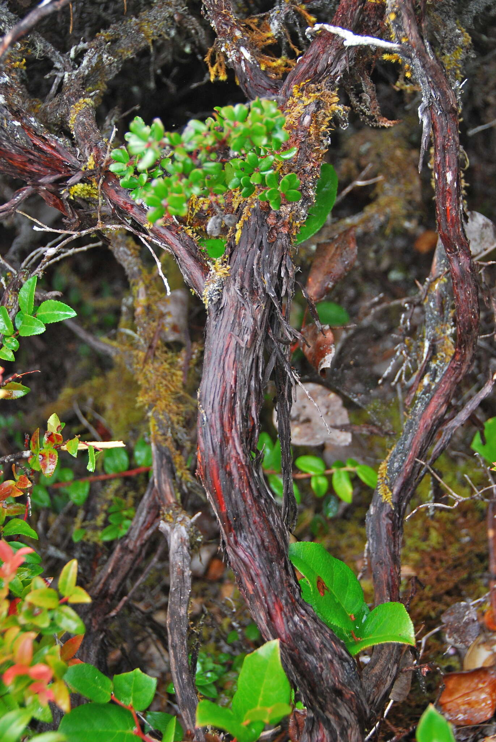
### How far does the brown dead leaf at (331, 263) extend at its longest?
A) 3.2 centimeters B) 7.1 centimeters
B

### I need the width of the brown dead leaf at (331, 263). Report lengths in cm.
3.2 centimeters

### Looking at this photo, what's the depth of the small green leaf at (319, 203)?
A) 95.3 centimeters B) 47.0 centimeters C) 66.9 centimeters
B

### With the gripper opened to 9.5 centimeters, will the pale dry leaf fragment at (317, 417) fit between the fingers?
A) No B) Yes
B

